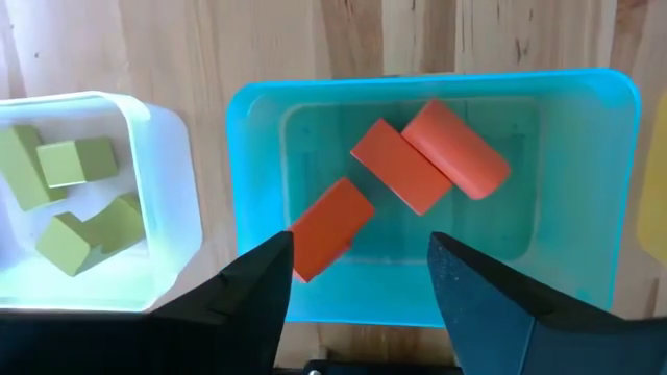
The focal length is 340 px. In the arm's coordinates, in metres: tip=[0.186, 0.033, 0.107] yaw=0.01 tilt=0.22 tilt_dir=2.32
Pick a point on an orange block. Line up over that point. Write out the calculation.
Orange block: pixel (383, 151)
Spot straight below the gripper: (379, 185)
Gap right in the picture ≈ 0.003 m
Gap up in the picture ≈ 0.024 m
Picture right, in the arm's axes = (cos(yaw), sin(yaw)) = (cos(0.01), sin(0.01)) = (1.000, 0.010)
Picture up, in the arm's axes = (-sin(yaw), cos(yaw)) = (-0.010, 1.000)
Move = gap right · picture right + gap up · picture up = 0.003 · (1.000, 0.010) + 0.024 · (-0.010, 1.000) = (0.003, 0.024) m
New position = tip + move = (0.186, 0.033) + (0.003, 0.024) = (0.189, 0.057) m
Distance to move = √(0.003² + 0.024²) = 0.024 m
Lined up to begin with (within 0.02 m)? 0.024 ≥ 0.02, so no
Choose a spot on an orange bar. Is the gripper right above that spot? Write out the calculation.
Orange bar: pixel (327, 225)
Spot straight below the gripper: (379, 185)
Gap right in the picture ≈ -0.028 m
Gap up in the picture ≈ -0.018 m
Picture right, in the arm's axes = (cos(yaw), sin(yaw)) = (cos(0.01), sin(0.01)) = (1.000, 0.010)
Picture up, in the arm's axes = (-sin(yaw), cos(yaw)) = (-0.010, 1.000)
Move = gap right · picture right + gap up · picture up = -0.028 · (1.000, 0.010) + (-0.018) · (-0.010, 1.000) = (-0.028, -0.018) m
New position = tip + move = (0.186, 0.033) + (-0.028, -0.018) = (0.158, 0.015) m
Distance to move = √((-0.028)² + (-0.018)²) = 0.033 m
Lined up (within 0.02 m)? 0.033 ≥ 0.02, so no
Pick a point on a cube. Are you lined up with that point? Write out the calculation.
Cube: pixel (77, 160)
Spot straight below the gripper: (379, 185)
Gap right in the picture ≈ -0.199 m
Gap up in the picture ≈ 0.018 m
Picture right, in the arm's axes = (cos(yaw), sin(yaw)) = (cos(0.01), sin(0.01)) = (1.000, 0.010)
Picture up, in the arm's axes = (-sin(yaw), cos(yaw)) = (-0.010, 1.000)
Move = gap right · picture right + gap up · picture up = -0.199 · (1.000, 0.010) + 0.018 · (-0.010, 1.000) = (-0.199, 0.016) m
New position = tip + move = (0.186, 0.033) + (-0.199, 0.016) = (-0.013, 0.049) m
Distance to move = √((-0.199)² + 0.016²) = 0.200 m
Lined up (within 0.02 m)? 0.200 ≥ 0.02, so no
